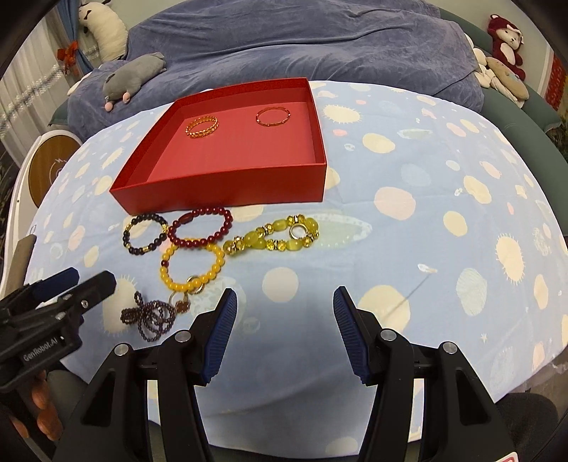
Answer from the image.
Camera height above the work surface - 169 millimetres
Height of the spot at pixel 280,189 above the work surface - 21 millimetres
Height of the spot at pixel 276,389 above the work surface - 0 millimetres
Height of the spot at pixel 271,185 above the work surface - 28 millimetres
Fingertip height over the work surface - 40 millimetres
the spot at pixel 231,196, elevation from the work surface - 16 millimetres
